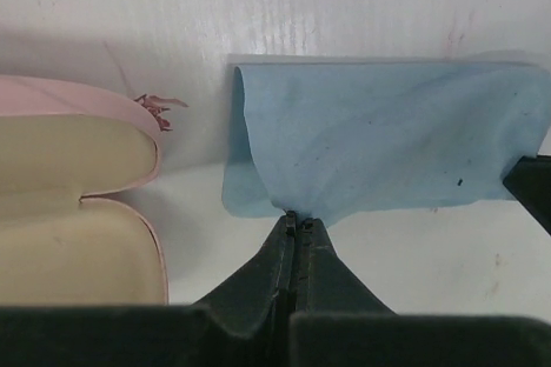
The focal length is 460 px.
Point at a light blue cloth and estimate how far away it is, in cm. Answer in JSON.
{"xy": [333, 140], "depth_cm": 17.5}
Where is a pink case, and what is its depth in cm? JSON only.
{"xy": [34, 146], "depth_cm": 13.7}
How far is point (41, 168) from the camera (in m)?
0.141
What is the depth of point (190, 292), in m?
0.199
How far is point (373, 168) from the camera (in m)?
0.182
